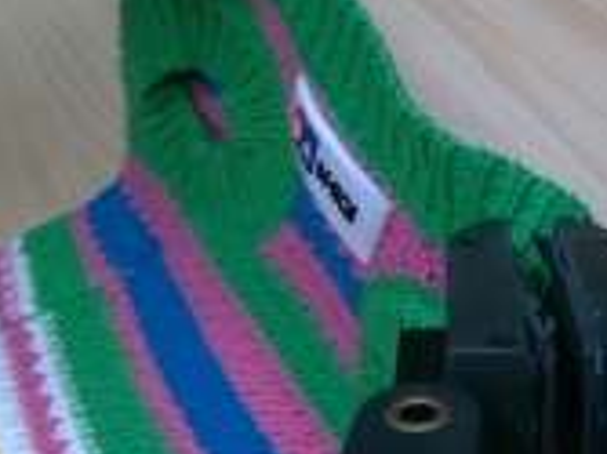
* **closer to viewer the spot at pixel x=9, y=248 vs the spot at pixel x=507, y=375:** The spot at pixel x=507, y=375
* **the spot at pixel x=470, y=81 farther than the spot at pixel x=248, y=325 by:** 49 mm
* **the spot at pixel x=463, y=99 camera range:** 247 mm
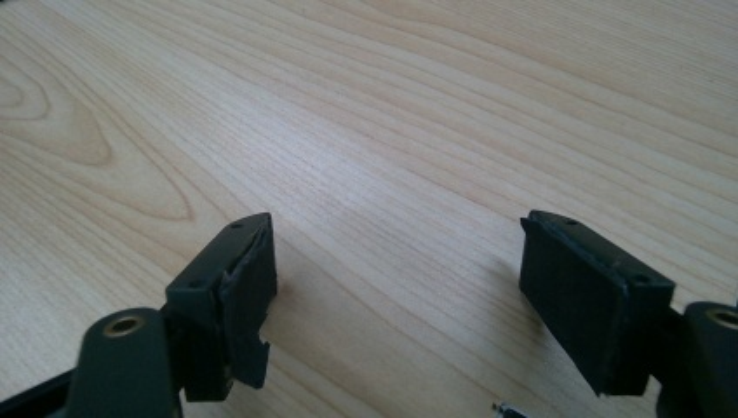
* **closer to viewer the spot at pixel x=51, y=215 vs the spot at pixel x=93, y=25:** The spot at pixel x=51, y=215
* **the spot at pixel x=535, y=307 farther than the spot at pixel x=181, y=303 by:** 41 mm
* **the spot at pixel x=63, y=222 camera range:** 121 mm
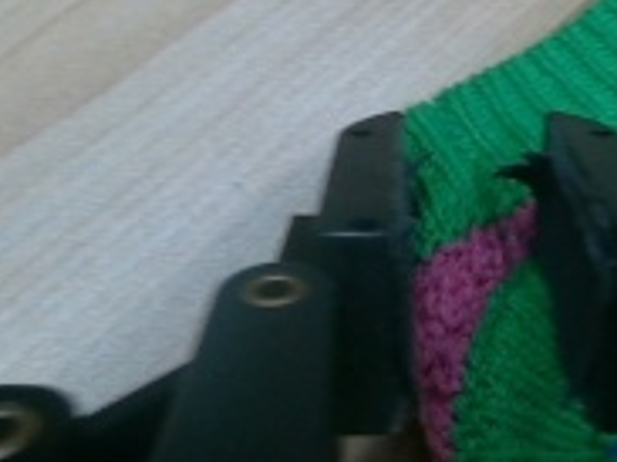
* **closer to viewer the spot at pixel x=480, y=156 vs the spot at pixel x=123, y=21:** The spot at pixel x=480, y=156
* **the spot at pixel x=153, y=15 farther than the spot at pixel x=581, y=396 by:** 48 mm
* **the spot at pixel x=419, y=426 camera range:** 95 mm
